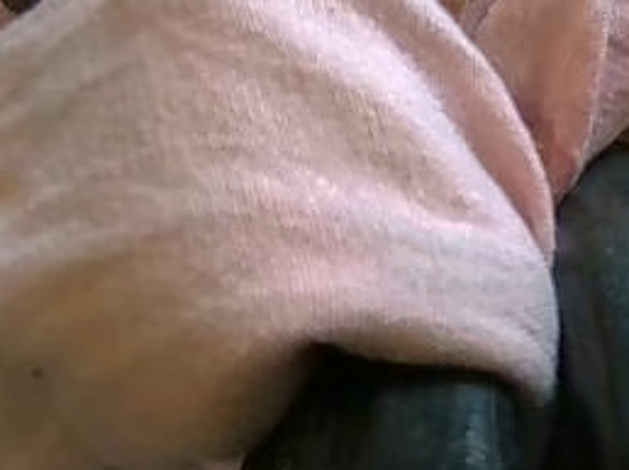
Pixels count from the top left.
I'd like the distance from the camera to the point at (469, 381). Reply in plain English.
From where the picture was taken, the point at (469, 381) is about 0.05 m away.

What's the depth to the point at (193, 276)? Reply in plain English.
The camera depth at the point at (193, 276) is 0.06 m.

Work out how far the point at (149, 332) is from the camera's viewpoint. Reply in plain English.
The distance between the lens and the point at (149, 332) is 0.06 m.

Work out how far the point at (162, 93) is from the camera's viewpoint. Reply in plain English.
The range from the camera to the point at (162, 93) is 0.07 m.

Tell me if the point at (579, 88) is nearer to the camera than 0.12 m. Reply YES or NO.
YES

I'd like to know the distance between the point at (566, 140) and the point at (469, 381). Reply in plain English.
The point at (469, 381) lies at a distance from the point at (566, 140) of about 0.03 m.

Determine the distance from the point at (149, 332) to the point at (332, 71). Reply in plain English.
A straight line from the point at (149, 332) to the point at (332, 71) would be 0.02 m long.

